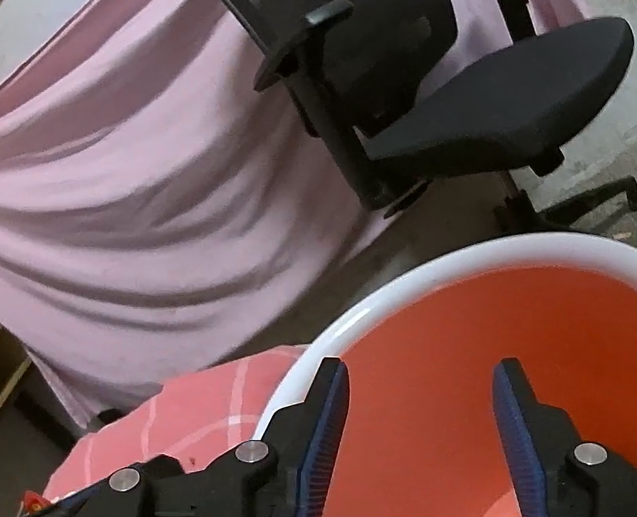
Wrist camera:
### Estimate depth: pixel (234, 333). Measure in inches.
The depth is 43.9 inches.

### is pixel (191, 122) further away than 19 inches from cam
yes

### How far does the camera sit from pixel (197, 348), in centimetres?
The depth is 111.7 centimetres.

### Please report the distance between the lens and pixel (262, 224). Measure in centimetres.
The camera is 105.7 centimetres from pixel (262, 224).

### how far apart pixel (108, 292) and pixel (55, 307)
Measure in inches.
~7.7 inches

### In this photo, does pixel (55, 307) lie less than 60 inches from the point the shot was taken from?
yes

